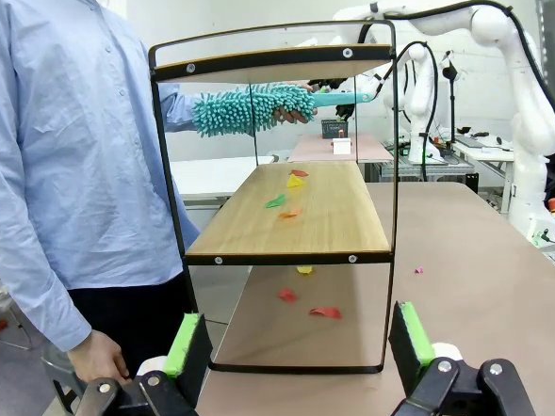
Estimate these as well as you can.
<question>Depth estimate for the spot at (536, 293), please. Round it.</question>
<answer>0.43 m</answer>
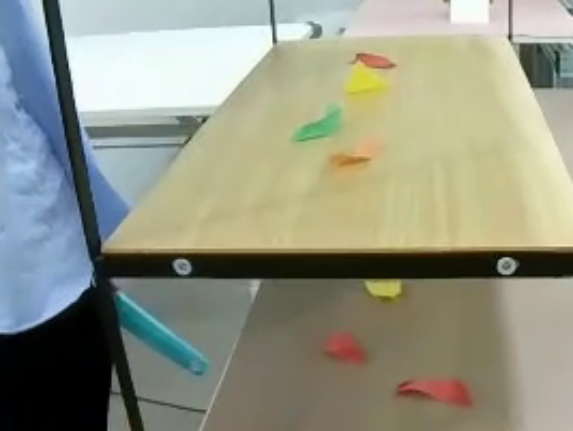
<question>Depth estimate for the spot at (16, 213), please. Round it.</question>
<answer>0.53 m</answer>
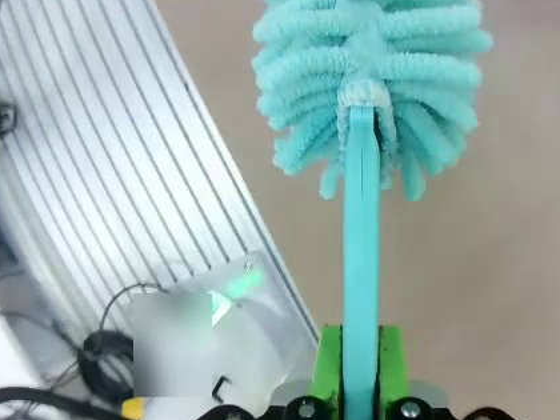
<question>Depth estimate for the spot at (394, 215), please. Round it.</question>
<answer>0.40 m</answer>
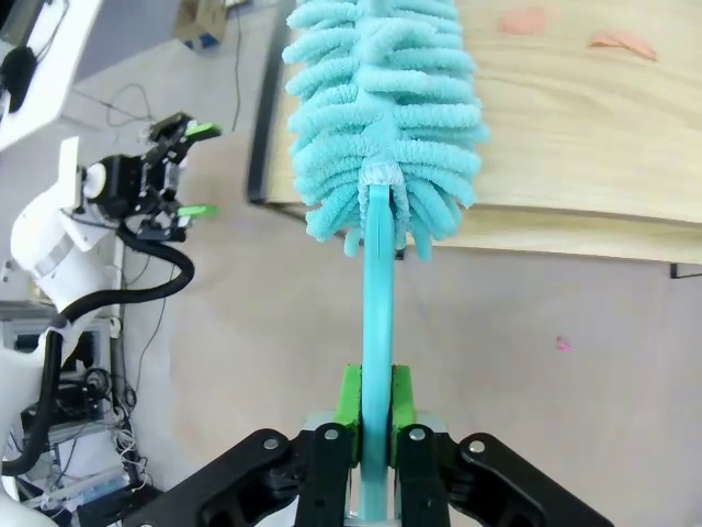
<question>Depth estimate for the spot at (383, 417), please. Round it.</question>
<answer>0.12 m</answer>
